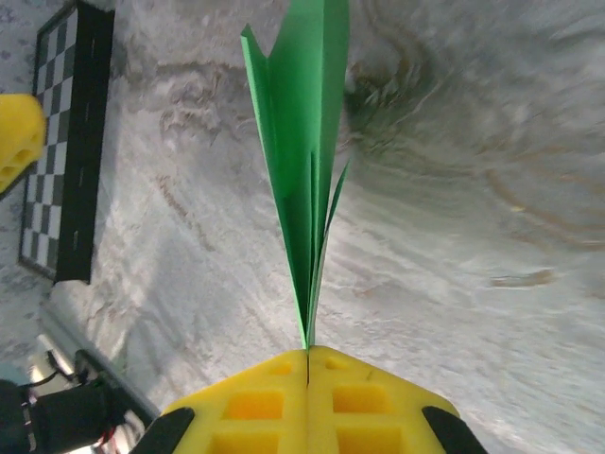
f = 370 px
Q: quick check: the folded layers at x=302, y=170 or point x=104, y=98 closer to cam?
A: Closer: the folded layers at x=302, y=170
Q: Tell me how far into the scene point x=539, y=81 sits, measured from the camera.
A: Point x=539, y=81 sits about 156 mm away.
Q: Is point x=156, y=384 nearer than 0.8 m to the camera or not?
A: yes
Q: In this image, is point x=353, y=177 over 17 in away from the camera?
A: no
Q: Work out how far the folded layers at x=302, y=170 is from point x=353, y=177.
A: Roughly 119 mm in a straight line.
